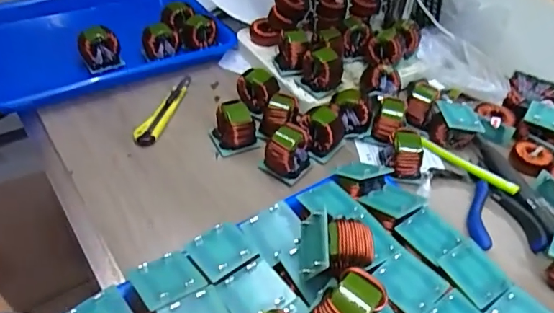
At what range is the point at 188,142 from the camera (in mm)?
542

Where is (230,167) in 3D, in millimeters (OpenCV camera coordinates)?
(-51, 12, 510)

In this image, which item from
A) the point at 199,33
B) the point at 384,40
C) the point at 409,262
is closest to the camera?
the point at 409,262

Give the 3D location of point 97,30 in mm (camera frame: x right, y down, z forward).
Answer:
(-232, -162, 596)

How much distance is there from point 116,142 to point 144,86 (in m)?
0.125

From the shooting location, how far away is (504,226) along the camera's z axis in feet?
1.565

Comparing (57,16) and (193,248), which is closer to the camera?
(193,248)

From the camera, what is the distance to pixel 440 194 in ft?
1.679

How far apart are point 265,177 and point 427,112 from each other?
217 millimetres

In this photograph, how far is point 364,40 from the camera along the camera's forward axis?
2.049 feet

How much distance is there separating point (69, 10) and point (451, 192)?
25.23 inches

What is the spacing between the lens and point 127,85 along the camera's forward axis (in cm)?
61.1

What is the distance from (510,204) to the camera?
0.488m

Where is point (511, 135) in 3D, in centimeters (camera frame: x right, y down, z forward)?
(28.7, -2.5, 56.2)

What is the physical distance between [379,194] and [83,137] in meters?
0.332

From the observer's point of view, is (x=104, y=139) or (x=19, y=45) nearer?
(x=104, y=139)

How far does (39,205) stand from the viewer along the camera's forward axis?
1.551 meters

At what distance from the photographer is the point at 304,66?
586mm

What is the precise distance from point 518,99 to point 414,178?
204mm

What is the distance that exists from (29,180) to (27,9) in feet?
3.240

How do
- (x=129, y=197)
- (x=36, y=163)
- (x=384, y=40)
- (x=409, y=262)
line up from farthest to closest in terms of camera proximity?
(x=36, y=163), (x=384, y=40), (x=129, y=197), (x=409, y=262)

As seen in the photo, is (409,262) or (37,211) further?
(37,211)

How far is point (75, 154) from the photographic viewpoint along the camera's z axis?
1.651 feet
